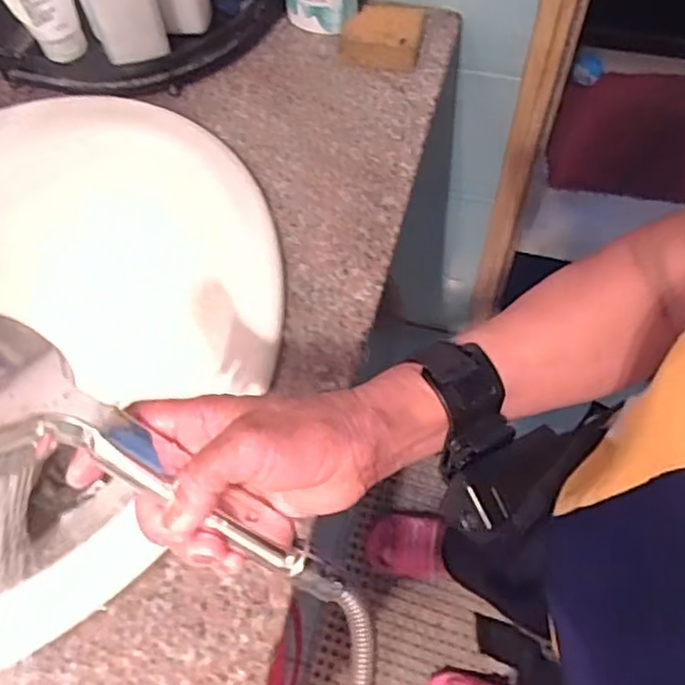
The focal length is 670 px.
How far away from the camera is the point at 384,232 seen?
61.9 cm

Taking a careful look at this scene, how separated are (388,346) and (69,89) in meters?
0.900

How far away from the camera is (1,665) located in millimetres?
469

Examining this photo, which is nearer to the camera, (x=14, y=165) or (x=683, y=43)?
(x=14, y=165)

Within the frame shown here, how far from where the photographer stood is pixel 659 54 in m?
1.624

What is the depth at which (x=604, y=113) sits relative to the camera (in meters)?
1.591

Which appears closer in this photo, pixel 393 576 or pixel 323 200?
pixel 323 200

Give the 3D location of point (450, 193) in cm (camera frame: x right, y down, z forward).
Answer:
(20.6, -28.8, 126.1)

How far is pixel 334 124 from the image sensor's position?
0.683 m

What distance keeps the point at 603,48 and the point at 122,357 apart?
4.754 ft

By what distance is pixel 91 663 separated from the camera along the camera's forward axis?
47.6cm

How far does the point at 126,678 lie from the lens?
18.54 inches

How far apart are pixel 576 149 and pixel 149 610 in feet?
4.558

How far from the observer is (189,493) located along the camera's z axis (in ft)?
1.014

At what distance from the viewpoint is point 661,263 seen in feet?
1.176

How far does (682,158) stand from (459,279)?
59.4 centimetres

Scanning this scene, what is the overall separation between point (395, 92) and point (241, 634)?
0.530 meters

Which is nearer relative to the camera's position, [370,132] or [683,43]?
[370,132]

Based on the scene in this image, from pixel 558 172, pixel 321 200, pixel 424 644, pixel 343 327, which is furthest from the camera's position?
pixel 558 172

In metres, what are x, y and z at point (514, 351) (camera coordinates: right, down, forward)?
(0.092, 0.003, 0.363)

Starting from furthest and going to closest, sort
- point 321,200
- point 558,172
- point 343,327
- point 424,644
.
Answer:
point 558,172, point 424,644, point 321,200, point 343,327

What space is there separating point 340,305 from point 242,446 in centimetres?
29.6

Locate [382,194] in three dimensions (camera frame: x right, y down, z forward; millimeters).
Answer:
(39, -145, 640)
